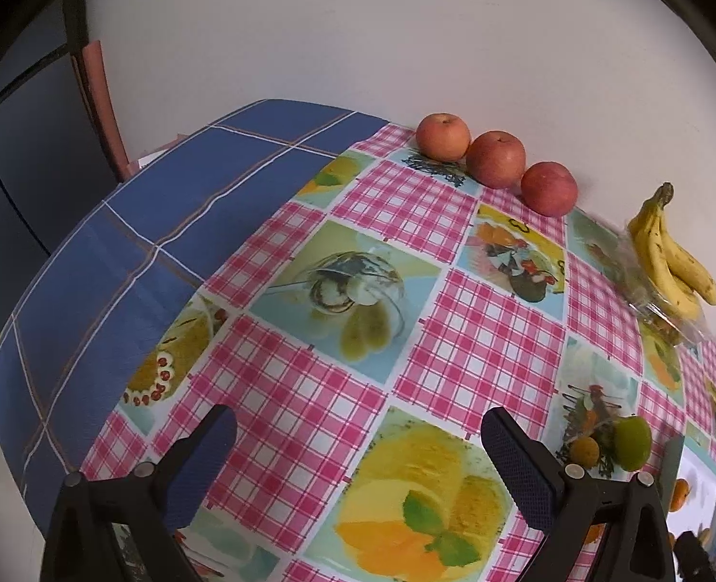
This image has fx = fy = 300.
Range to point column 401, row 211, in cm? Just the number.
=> 28.0
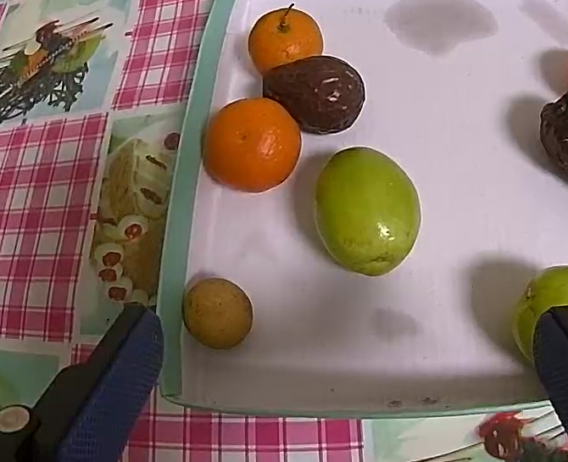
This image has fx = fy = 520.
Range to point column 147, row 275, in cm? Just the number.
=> 22.2
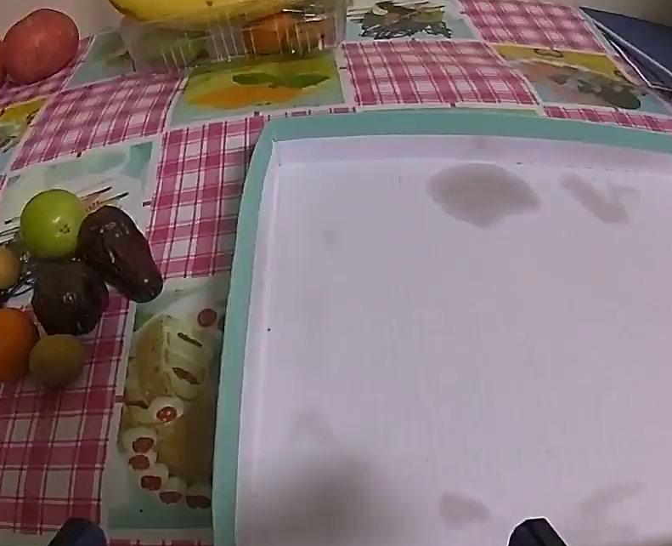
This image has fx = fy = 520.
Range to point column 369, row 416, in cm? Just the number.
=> 19.3
